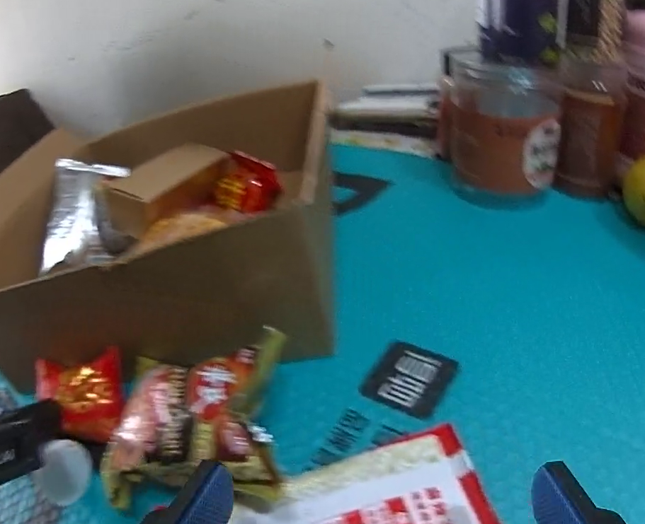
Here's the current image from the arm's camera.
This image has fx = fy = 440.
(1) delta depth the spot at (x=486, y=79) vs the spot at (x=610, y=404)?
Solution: 9.6 cm.
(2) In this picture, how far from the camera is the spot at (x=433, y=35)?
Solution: 45.4 cm.
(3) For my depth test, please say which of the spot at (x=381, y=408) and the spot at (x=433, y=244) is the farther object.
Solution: The spot at (x=433, y=244).
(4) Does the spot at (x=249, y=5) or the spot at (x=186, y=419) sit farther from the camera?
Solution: The spot at (x=249, y=5).
